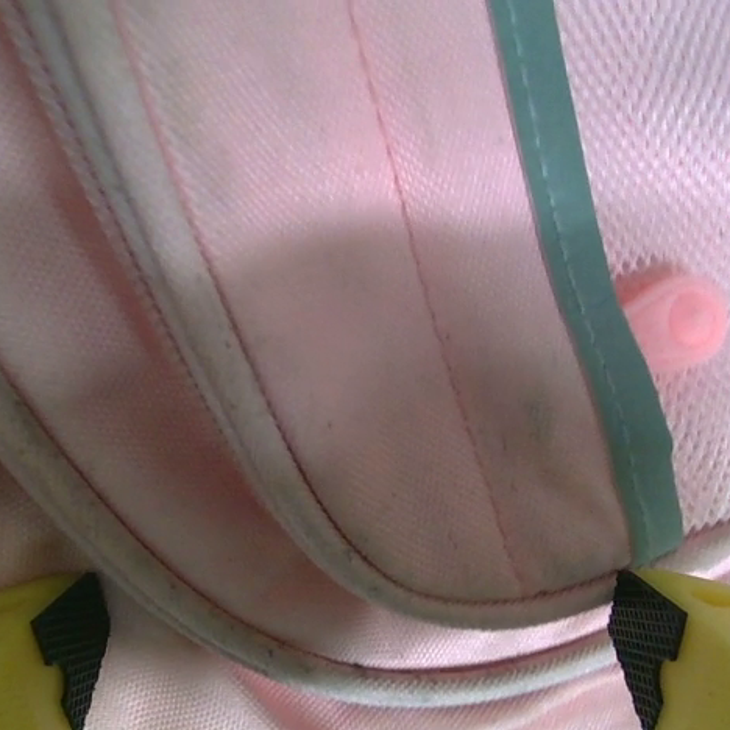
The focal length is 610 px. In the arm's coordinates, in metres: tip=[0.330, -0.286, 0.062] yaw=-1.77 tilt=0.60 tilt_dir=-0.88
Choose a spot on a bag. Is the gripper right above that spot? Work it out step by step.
Bag: at (375, 323)
Spot straight below the gripper: (358, 597)
Gap right in the image ≈ -0.002 m
Gap up in the image ≈ 0.041 m
Image right, in the arm's axes = (cos(yaw), sin(yaw)) = (cos(-1.77), sin(-1.77)) = (-0.198, -0.980)
Image up, in the arm's axes = (-sin(yaw), cos(yaw)) = (0.980, -0.198)
Move = gap right × image right + gap up × image up = -0.002 × (-0.198, -0.980) + 0.041 × (0.980, -0.198) = (0.041, -0.006) m
Target = tip + move = (0.330, -0.286) + (0.041, -0.006) = (0.371, -0.292) m
Distance to move = √(0.041² + (-0.006)²) = 0.041 m
Lined up (within 0.02 m)? 0.041 ≥ 0.02, so no
